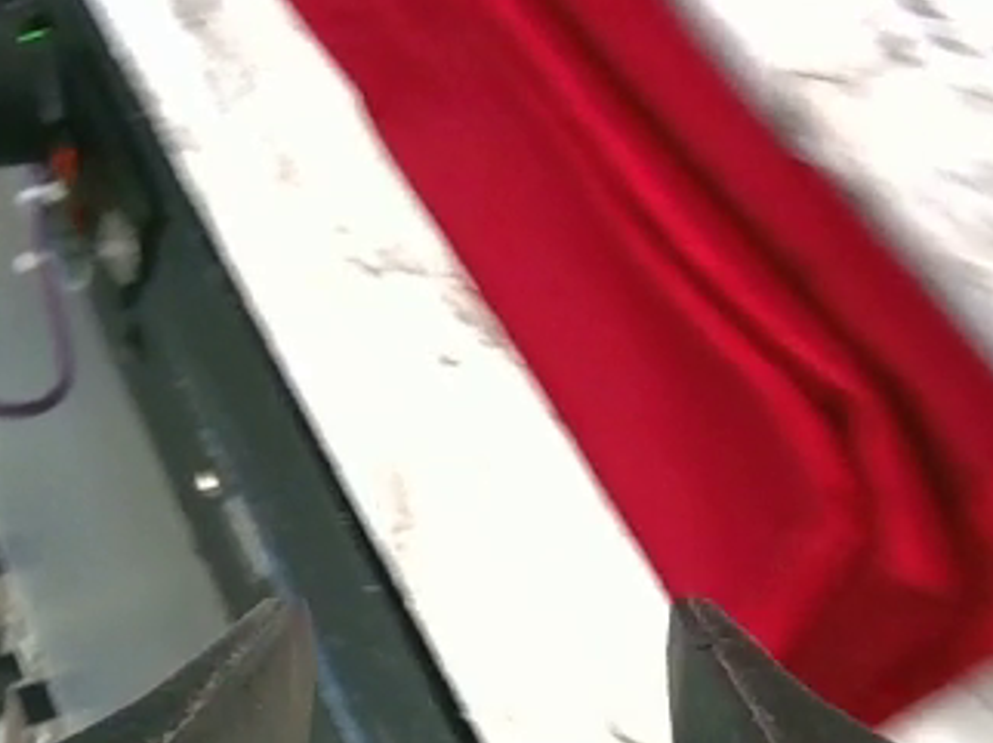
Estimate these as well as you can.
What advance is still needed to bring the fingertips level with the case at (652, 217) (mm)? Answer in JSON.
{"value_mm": 86}

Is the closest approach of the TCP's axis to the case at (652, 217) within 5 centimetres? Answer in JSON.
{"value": true}

